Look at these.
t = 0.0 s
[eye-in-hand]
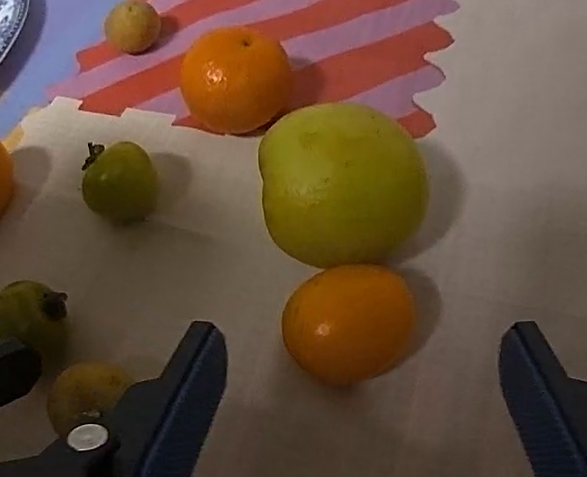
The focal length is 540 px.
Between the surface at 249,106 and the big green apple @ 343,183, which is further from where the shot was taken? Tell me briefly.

My answer is the surface at 249,106.

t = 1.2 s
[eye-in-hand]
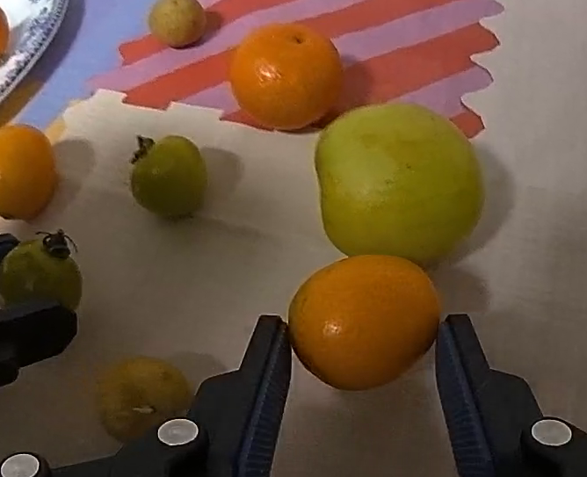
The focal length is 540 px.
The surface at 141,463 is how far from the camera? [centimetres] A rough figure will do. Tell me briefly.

Close to 8cm.

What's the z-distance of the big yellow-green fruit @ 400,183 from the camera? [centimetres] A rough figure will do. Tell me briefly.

Close to 14cm.

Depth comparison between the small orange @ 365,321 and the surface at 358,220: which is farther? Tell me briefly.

The more distant is the surface at 358,220.

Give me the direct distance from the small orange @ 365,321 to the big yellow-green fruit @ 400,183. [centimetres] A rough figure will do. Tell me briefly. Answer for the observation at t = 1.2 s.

Approximately 4cm.

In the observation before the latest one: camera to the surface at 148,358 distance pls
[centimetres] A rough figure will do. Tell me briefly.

16cm from the camera.

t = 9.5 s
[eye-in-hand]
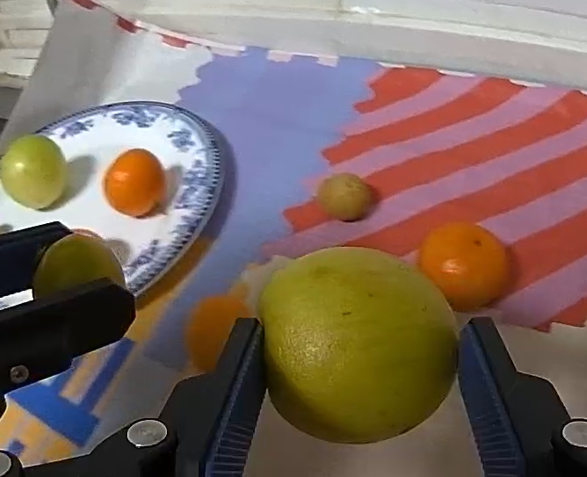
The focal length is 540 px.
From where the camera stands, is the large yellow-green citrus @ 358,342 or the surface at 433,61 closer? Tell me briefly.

Going with the large yellow-green citrus @ 358,342.

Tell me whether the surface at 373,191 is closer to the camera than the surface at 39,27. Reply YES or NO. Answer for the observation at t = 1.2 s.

YES

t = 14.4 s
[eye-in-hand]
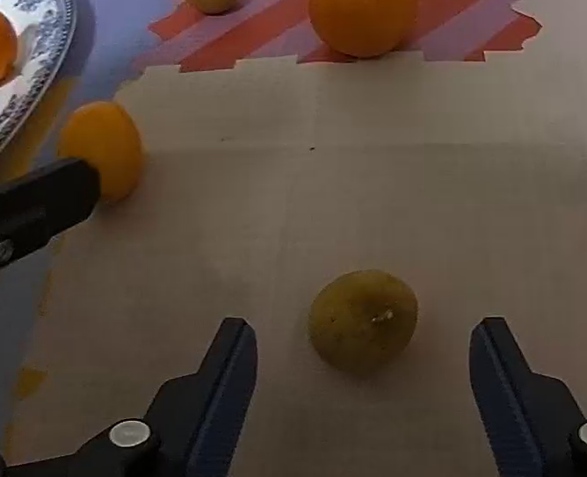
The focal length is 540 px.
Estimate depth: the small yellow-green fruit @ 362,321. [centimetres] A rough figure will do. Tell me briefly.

Around 13cm.

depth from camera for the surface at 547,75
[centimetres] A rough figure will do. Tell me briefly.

19cm from the camera.

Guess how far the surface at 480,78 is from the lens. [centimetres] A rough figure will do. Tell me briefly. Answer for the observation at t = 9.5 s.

It's about 36cm away.

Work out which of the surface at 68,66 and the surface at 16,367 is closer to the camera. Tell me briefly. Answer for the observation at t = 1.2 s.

The surface at 16,367, I think.

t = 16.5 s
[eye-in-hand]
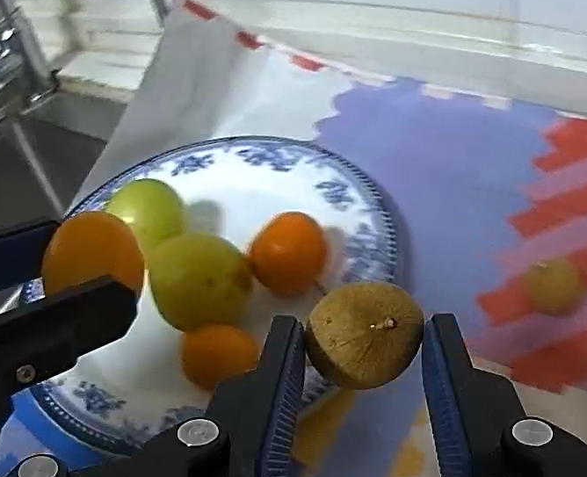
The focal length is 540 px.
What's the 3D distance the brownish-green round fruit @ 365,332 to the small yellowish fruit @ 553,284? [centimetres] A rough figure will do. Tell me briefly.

They're about 15cm apart.

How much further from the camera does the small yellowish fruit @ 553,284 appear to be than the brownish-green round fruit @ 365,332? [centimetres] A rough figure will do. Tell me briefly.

It's 11cm deeper.

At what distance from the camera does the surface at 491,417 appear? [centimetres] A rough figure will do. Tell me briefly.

Somewhere near 8cm.

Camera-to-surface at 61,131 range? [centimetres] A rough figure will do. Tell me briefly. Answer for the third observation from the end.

That's 41cm.

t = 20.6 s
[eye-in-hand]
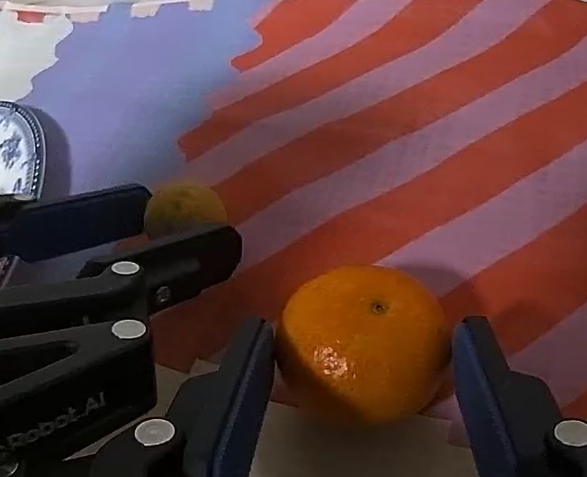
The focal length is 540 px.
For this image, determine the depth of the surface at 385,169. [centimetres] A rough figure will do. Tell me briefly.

It's roughly 19cm from the lens.

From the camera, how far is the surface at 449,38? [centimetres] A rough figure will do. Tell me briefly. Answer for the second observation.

About 23cm.

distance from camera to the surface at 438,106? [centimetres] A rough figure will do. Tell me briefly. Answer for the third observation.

36cm from the camera.

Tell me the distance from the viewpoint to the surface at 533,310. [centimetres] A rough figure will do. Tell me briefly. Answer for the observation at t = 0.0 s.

Its depth is about 15cm.

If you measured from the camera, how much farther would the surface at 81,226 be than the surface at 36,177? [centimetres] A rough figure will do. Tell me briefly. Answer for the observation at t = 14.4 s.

It's 6cm farther away.

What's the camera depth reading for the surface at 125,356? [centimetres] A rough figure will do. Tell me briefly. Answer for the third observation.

The camera is 27cm from the surface at 125,356.

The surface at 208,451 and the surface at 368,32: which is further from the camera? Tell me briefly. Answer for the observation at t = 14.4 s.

The more distant is the surface at 368,32.

